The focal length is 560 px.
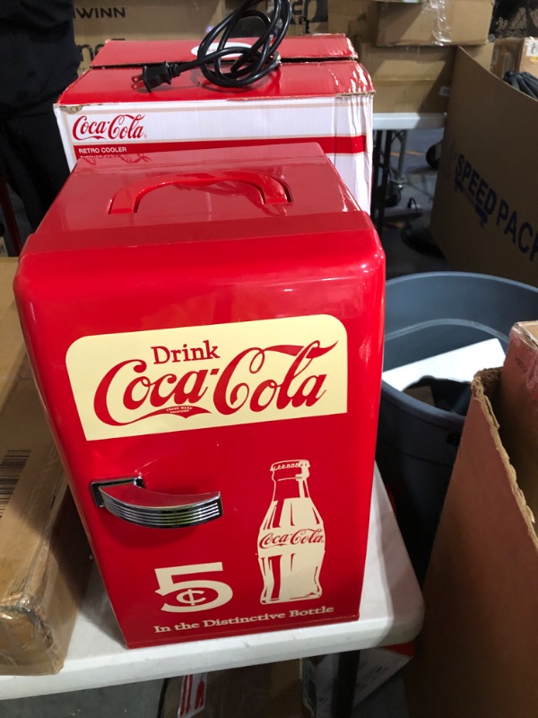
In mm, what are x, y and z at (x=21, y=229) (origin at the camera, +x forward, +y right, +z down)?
(2355, -1031, -541)

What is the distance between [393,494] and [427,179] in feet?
7.66

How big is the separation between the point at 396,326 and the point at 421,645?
50 cm

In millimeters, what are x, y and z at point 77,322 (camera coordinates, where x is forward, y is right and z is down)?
(328, -111, -21)

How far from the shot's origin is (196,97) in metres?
0.62

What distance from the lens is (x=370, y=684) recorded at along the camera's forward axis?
0.93 metres

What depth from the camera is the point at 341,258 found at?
0.34 meters

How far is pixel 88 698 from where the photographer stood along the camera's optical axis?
1.02 metres

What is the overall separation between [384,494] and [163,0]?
1897 millimetres

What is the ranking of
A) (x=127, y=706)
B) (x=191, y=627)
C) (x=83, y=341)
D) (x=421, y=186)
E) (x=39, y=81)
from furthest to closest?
1. (x=421, y=186)
2. (x=39, y=81)
3. (x=127, y=706)
4. (x=191, y=627)
5. (x=83, y=341)

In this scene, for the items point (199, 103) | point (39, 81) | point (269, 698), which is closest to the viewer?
point (199, 103)

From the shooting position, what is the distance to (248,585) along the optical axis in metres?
0.48

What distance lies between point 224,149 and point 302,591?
41cm

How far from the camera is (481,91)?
1.37 m

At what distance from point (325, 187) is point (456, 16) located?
4.20ft

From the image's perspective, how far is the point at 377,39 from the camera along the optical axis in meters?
1.43

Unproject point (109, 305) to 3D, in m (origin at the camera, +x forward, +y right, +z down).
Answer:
(0.33, -0.09, -0.03)

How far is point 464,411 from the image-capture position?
85 centimetres

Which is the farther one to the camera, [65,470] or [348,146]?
[348,146]

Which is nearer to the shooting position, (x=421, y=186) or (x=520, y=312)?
(x=520, y=312)

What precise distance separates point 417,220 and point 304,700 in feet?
6.54

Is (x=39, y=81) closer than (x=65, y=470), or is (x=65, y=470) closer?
(x=65, y=470)

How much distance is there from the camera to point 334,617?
1.71 ft
